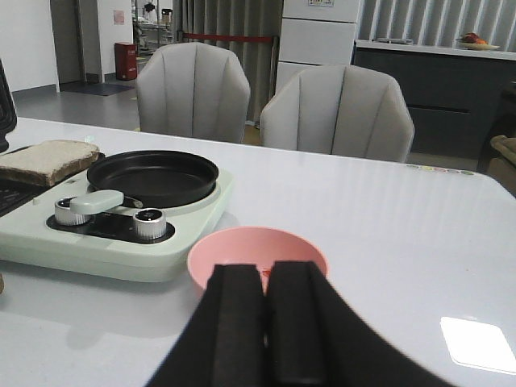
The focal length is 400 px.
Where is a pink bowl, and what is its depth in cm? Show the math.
Pixel: (259, 246)
Endpoints: (187, 262), (321, 252)
Apparent span = sqrt((321 - 187)**2 + (262 - 252)**2) = 134 px
Actual span ~ 13.0 cm
Distance from the camera = focal length * actual span / apparent span = 400 * 13.0 / 134 = 38.8 cm
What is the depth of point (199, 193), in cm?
46.9
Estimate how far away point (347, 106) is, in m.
1.303
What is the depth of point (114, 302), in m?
0.390
